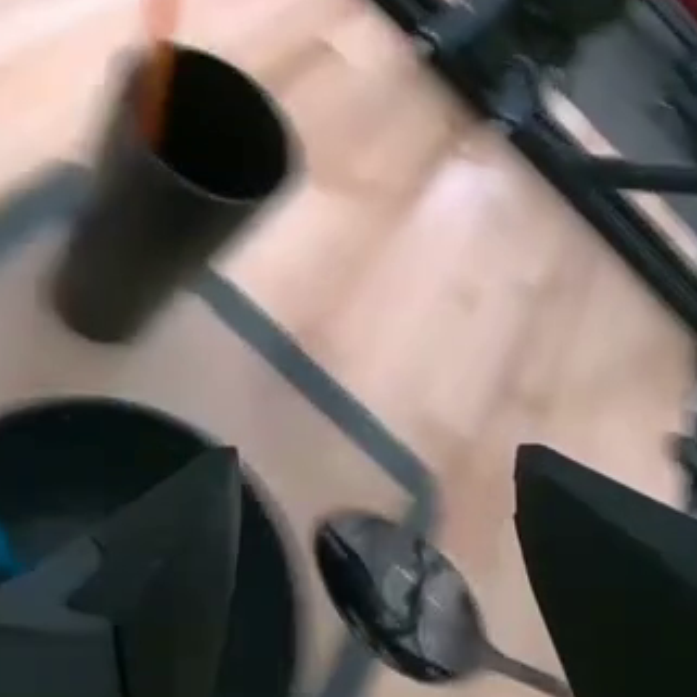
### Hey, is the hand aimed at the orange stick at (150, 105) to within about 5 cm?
no

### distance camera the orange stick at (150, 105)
I'd estimate 27.6 cm.

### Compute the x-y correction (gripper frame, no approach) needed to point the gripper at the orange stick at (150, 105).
Move 7.7 cm to the left and 5.6 cm up.

